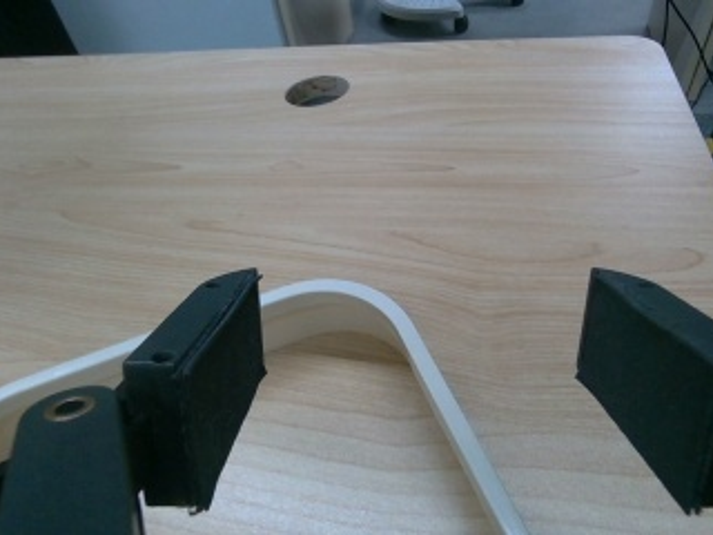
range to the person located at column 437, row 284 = Not in view.
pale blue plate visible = No.
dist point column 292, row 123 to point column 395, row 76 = 0.090m.
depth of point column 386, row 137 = 0.308m.
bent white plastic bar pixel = column 411, row 346
